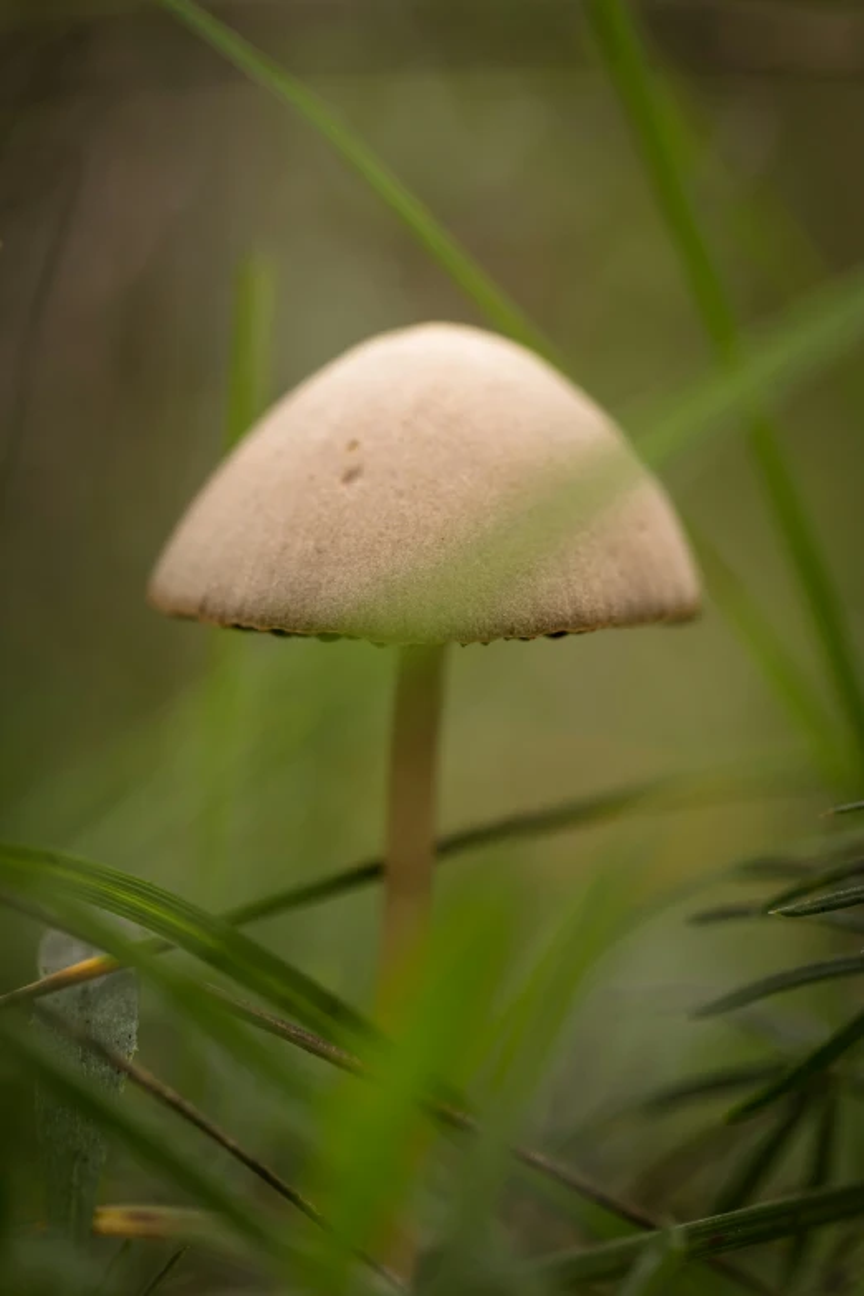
[request] The mushroom seen at (422, 533) to the green grass blade seen at (499, 835), how far? In centimetres, please. Round it. Spell it out.
[reply] Two centimetres.
